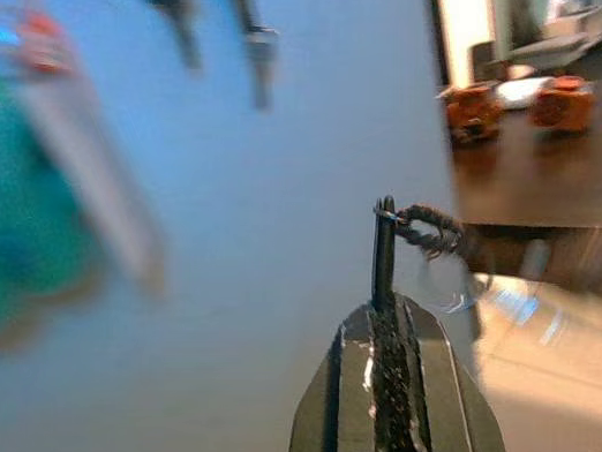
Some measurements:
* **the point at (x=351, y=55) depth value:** 33 cm
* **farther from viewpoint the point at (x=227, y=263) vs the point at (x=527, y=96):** The point at (x=527, y=96)
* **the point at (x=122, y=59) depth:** 22 cm
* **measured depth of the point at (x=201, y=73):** 25 cm
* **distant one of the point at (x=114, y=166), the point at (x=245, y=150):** The point at (x=245, y=150)
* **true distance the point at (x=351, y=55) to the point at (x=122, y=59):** 17 cm
